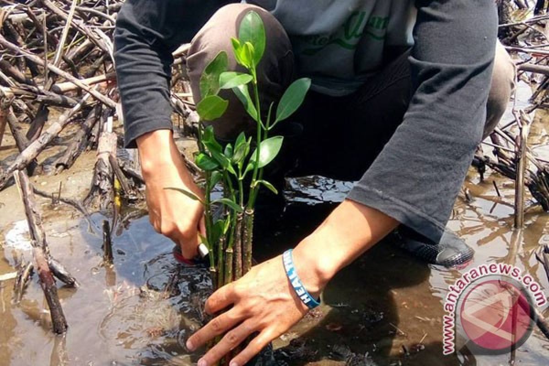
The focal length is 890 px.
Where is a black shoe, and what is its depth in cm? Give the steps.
Location: (434, 250)
Edges: (391, 234), (471, 256)
Span in pixels = sqrt((471 - 391)^2 + (256 - 234)^2) = 83 px
True span: about 13.4 cm
Distance from the camera = focal length * true span / span in pixels = 890 * 13.4 / 83 = 143.7 cm
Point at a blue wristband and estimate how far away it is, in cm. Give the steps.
Location: (297, 281)
Edges: (282, 254), (312, 308)
Span in pixels = sqrt((312 - 282)^2 + (308 - 254)^2) = 62 px
True span: about 7.3 cm
Distance from the camera = focal length * true span / span in pixels = 890 * 7.3 / 62 = 104.8 cm
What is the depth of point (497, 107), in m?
1.330
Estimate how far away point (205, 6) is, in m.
1.335
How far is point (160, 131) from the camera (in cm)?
123.2
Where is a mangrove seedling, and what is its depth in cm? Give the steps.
Location: (238, 153)
Edges: (220, 285), (253, 11)
Span in pixels = sqrt((253 - 220)^2 + (285 - 11)^2) = 276 px
True span: about 34.3 cm
Distance from the camera = focal length * true span / span in pixels = 890 * 34.3 / 276 = 110.6 cm
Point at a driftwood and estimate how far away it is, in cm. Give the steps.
Location: (41, 252)
Edges: (19, 170), (61, 333)
Span in pixels = sqrt((61 - 19)^2 + (333 - 170)^2) = 168 px
True span: about 23.7 cm
Distance from the camera = focal length * true span / span in pixels = 890 * 23.7 / 168 = 125.6 cm
